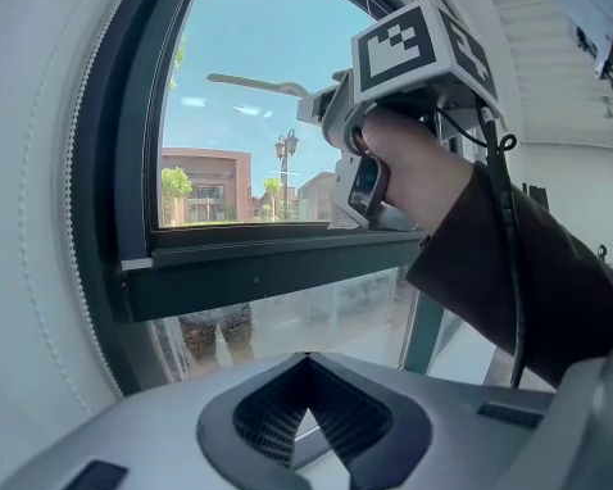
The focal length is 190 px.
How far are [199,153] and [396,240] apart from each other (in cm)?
42.3

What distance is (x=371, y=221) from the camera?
0.510ft

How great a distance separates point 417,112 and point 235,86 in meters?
0.30

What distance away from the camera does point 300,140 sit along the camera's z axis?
35.5 centimetres

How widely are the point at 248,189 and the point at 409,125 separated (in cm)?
25.3

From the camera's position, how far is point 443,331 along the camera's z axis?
0.71 meters

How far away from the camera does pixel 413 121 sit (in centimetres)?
12.5

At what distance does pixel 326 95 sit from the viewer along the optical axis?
0.522 ft

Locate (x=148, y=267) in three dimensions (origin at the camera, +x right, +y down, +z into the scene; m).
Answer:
(-0.173, 0.022, 0.177)

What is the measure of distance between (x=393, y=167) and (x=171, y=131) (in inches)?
11.63

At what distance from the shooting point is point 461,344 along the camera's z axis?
1056 mm

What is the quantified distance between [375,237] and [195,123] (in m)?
0.37

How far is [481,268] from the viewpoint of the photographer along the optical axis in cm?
10.0

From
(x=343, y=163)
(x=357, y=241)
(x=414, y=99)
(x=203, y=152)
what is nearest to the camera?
(x=414, y=99)

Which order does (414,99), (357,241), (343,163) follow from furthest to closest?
(357,241) → (343,163) → (414,99)

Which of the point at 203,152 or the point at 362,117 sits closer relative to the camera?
the point at 362,117

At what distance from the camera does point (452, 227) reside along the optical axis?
0.11 meters

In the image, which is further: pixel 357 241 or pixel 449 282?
pixel 357 241

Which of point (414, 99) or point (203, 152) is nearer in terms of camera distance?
point (414, 99)

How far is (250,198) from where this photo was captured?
314 millimetres

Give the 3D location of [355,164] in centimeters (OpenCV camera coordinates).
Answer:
(4.0, -6.6, 15.1)

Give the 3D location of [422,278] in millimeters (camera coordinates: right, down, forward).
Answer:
(89, 25, 134)

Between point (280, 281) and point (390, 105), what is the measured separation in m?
0.24
